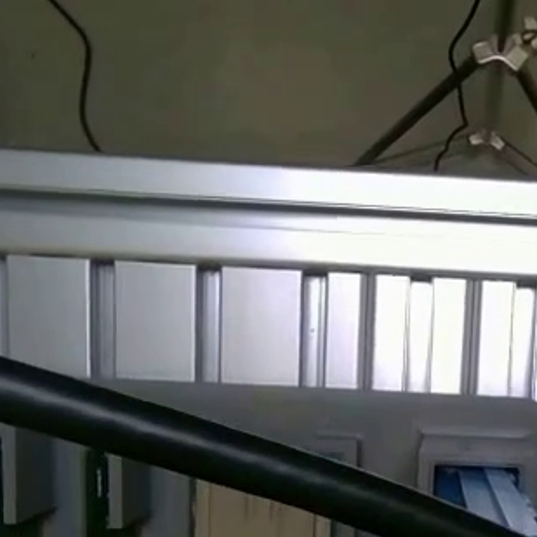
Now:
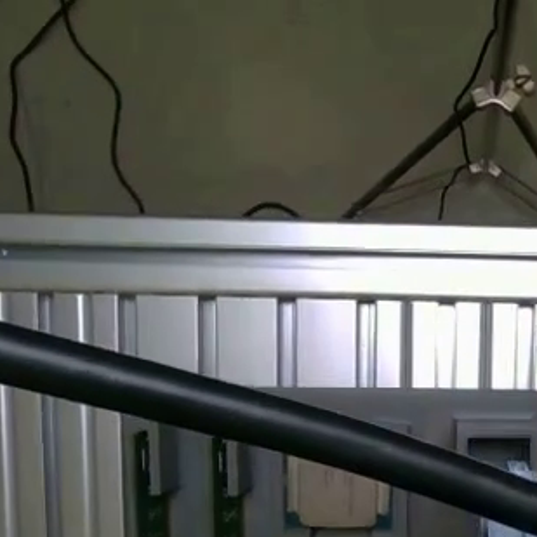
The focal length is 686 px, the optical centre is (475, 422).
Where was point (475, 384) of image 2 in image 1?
[456, 388]
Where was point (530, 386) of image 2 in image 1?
[528, 394]
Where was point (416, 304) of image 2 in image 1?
[381, 279]
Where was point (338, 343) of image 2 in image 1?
[276, 327]
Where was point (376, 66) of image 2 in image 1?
[372, 27]
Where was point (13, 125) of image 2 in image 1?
out of view
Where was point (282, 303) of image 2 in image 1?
[203, 272]
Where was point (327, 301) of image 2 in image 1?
[264, 271]
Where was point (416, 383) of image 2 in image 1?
[377, 383]
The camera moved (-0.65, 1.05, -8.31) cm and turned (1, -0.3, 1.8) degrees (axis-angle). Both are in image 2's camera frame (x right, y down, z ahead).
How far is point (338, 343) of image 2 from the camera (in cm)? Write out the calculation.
Same point in image 1: (276, 327)
Lens distortion: small
Corrected for the turn = (276, 327) rotated by (-1, 0.3, -1.8) degrees = (278, 346)
Disparity in x = 278 - 338 = -60 px
Pixels from centre = 278 - 475 = -197 px
Depth = (focal length × move right - pixels from centre × move ahead) / disparity = (686 × (-0.65) - (-197) × (-8.31)) / (-60) = (-445.9 - 1637.07) / (-60) = -2082.97 / (-60) = 34.7 cm
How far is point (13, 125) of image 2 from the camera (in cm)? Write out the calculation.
Same point in image 1: out of view, so can't triangulate
Depth by eye ≈ 112.6 cm
